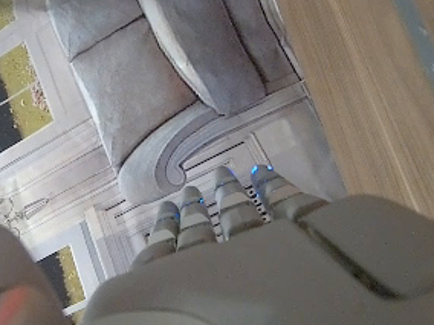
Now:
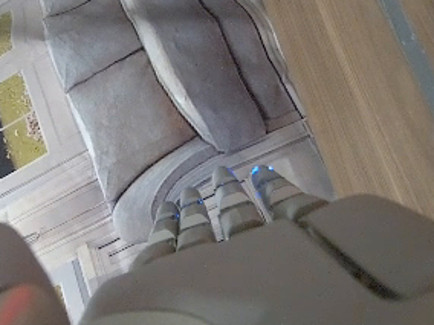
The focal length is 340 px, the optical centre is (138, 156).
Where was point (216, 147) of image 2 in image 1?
[216, 110]
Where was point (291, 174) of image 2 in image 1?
[289, 135]
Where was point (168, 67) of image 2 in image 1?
[170, 34]
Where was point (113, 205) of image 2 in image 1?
[118, 169]
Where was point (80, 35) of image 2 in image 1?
[81, 5]
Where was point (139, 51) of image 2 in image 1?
[141, 18]
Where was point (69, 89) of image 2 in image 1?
[72, 58]
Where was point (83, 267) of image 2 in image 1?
[91, 228]
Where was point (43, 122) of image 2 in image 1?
[48, 92]
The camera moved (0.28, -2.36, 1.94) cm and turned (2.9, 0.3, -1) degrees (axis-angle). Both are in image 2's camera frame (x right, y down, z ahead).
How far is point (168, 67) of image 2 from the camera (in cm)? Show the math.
Same point in image 1: (170, 34)
Lens distortion: small, but non-square pixels can throw off triangulation
Depth by eye ≈ 54.0 cm
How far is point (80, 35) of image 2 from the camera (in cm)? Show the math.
Same point in image 1: (81, 5)
Lens distortion: small, but non-square pixels can throw off triangulation
Depth by eye ≈ 60.1 cm
